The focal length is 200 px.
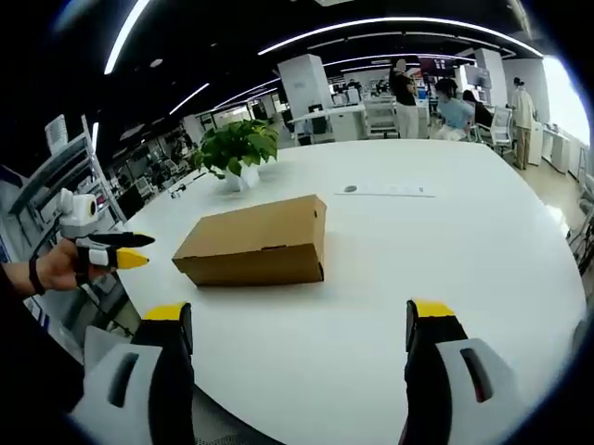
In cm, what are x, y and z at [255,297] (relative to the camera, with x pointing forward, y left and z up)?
(32.9, 7.6, -14.1)

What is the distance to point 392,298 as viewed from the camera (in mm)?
255

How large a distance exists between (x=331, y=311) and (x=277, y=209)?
8.31 inches

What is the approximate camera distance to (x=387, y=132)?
2584 millimetres

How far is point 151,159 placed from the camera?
15.090 ft

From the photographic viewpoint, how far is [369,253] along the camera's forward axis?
1.127 feet

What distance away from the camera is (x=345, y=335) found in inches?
9.11

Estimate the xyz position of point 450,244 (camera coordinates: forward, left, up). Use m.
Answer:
(0.289, -0.292, -0.048)

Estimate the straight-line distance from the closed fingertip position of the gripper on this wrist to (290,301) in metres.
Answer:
0.20

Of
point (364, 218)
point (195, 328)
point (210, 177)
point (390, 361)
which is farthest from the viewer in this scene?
point (210, 177)

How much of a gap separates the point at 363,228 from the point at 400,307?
20.0 centimetres

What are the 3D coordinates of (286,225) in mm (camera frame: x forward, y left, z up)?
(321, 19, -11)

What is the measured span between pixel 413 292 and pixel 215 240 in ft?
1.16

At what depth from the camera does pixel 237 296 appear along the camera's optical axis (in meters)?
0.34

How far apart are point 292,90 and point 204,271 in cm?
559.5

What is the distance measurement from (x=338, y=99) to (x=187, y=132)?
475.6cm

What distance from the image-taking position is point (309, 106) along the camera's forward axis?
449.0 centimetres

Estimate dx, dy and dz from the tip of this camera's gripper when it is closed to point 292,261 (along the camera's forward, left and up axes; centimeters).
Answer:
(16.7, 1.9, -1.0)

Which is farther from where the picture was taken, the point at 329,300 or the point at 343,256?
the point at 343,256

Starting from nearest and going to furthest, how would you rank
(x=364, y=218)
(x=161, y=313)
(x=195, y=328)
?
(x=161, y=313), (x=195, y=328), (x=364, y=218)

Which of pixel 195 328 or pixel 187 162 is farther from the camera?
pixel 187 162

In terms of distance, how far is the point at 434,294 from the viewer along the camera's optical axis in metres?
0.23

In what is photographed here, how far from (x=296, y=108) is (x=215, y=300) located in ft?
18.20

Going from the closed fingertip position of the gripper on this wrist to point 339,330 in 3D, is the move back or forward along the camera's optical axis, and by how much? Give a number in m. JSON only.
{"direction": "forward", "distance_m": 0.112}

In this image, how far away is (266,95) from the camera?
5106 mm

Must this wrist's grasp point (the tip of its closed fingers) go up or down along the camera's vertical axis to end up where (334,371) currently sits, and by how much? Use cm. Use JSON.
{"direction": "down", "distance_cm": 14.0}

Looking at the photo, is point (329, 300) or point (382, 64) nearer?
point (329, 300)
